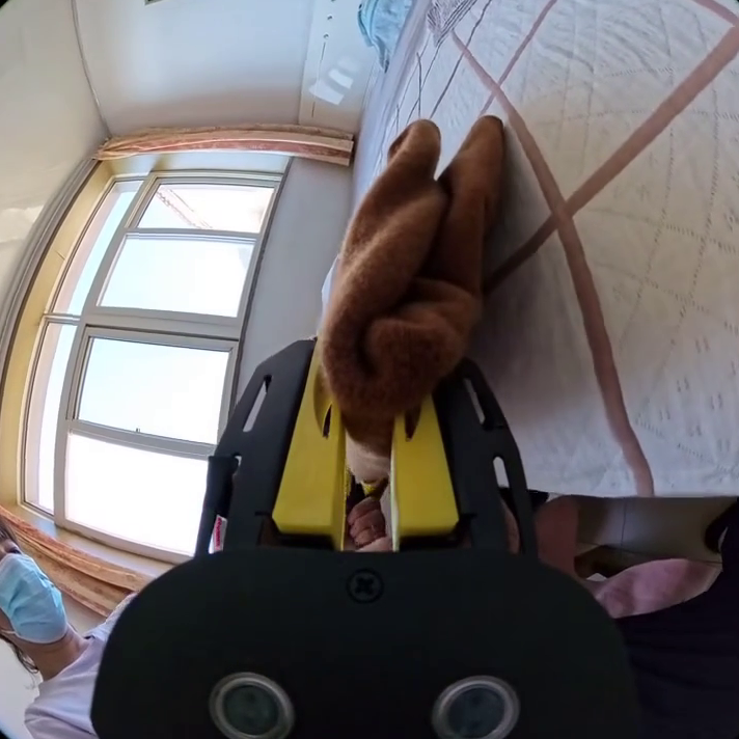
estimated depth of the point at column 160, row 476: 1.3 m
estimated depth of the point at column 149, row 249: 1.6 m
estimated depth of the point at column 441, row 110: 0.3 m
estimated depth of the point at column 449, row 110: 0.3 m
